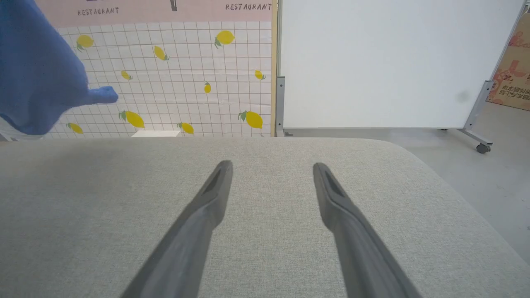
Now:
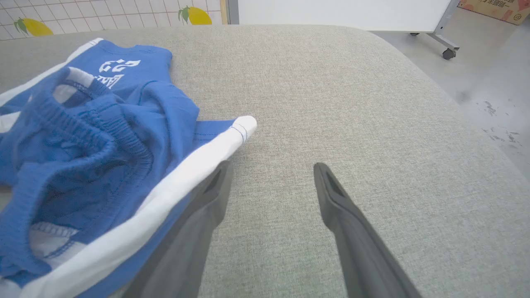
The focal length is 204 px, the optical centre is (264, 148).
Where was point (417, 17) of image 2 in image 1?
[443, 115]
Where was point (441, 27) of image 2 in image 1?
[470, 124]
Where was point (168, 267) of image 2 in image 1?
on the gripper
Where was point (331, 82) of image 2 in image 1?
[364, 196]
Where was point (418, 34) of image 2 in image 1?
[448, 130]
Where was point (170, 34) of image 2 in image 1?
[244, 147]
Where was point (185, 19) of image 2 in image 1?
[243, 119]
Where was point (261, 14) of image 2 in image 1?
[301, 114]
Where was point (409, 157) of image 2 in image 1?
[432, 268]
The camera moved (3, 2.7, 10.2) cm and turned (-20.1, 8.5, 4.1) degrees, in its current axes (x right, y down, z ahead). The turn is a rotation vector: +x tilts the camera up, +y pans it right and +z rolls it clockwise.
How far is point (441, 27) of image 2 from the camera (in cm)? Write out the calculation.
Match in image 1: (470, 124)
Lens distortion: too large to triangulate
Estimated depth ≈ 106.9 cm
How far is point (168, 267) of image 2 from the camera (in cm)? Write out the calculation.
Match in image 1: it moves with the camera, so can't triangulate
Estimated depth ≈ 5.6 cm
